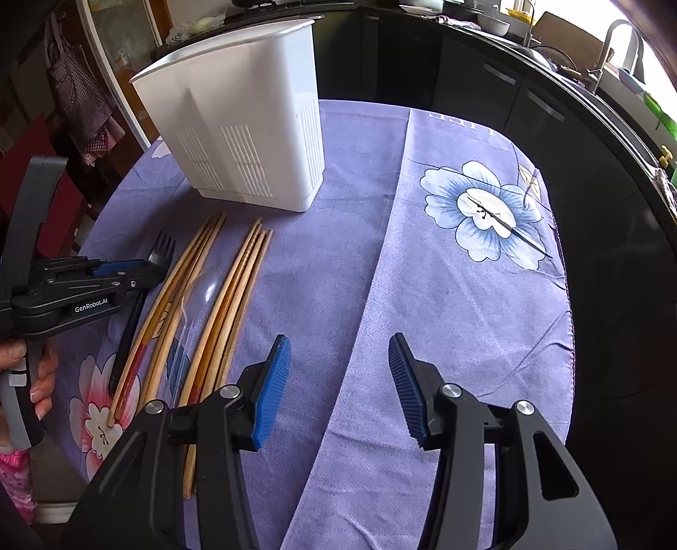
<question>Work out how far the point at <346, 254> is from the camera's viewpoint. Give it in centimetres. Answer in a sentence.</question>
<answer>The distance from the camera to the point at <346, 254> is 21.2 centimetres.</answer>
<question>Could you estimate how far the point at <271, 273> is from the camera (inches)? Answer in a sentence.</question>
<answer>In camera coordinates, the point at <271, 273> has a depth of 8.2 inches.</answer>
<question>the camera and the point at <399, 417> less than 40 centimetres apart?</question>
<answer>Yep</answer>
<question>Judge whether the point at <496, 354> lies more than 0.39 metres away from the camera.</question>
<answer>Nope</answer>
